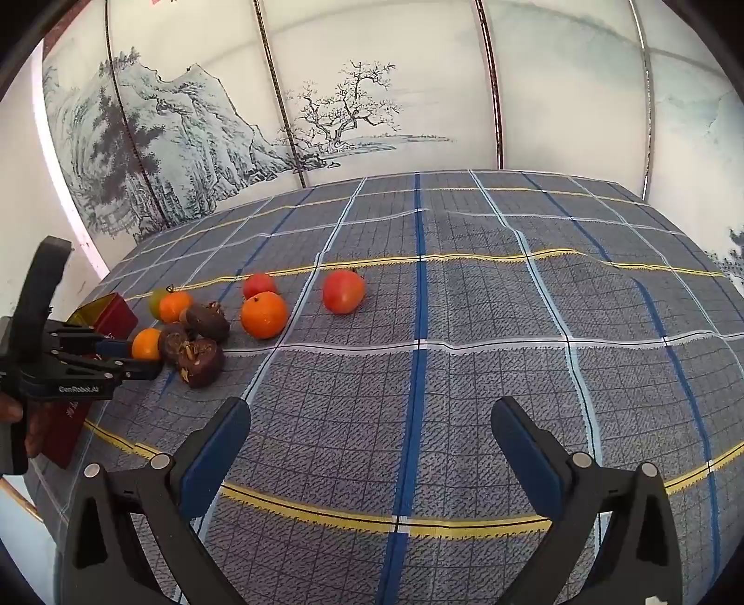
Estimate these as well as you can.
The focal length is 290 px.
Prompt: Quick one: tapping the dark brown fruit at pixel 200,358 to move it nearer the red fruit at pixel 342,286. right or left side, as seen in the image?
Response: left

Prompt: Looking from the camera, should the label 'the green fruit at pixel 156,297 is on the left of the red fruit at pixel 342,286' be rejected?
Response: no

